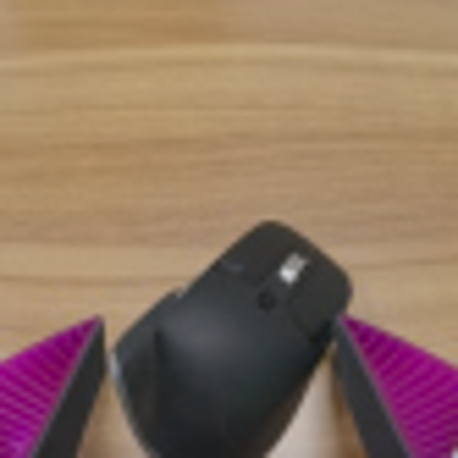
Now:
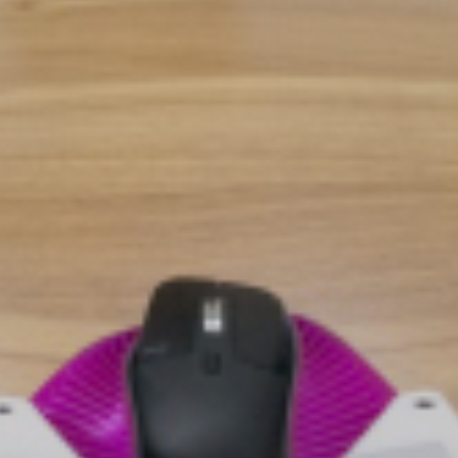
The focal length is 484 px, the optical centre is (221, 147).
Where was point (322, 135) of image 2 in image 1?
[311, 92]
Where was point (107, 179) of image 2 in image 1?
[121, 128]
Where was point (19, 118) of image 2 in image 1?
[35, 79]
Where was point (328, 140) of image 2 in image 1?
[316, 97]
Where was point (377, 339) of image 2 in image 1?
[366, 257]
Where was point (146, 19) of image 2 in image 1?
out of view
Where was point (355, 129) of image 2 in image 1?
[340, 89]
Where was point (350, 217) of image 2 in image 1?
[337, 159]
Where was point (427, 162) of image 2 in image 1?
[403, 116]
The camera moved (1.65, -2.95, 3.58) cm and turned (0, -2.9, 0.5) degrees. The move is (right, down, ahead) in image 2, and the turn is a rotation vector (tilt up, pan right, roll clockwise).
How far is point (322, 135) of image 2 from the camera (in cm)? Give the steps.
Match in image 1: (311, 92)
Lens distortion: small
Without the rotation = (311, 92) rotated by (0, 2.9, -0.5) degrees = (336, 91)
Disparity in y = 91 − 135 = -44 px
Pixels from centre = 91 − 147 = -56 px
Depth = (focal length × move down − pixels from centre × move ahead) ÷ disparity = (484 × (-2.95) − (-56) × 3.58) ÷ (-44) = (-1427.8 − (-200.48)) ÷ (-44) = -1227.32 ÷ (-44) = 27.9 cm
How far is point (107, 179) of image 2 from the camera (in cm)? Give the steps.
Match in image 1: (121, 128)
Lens distortion: small
Without the rotation = (121, 128) rotated by (0, 2.9, -0.5) degrees = (146, 129)
Disparity in y = 129 − 179 = -50 px
Pixels from centre = 129 − 147 = -18 px
Depth = (focal length × move down − pixels from centre × move ahead) ÷ disparity = (484 × (-2.95) − (-18) × 3.58) ÷ (-50) = (-1427.8 − (-64.44)) ÷ (-50) = -1363.36 ÷ (-50) = 27.3 cm
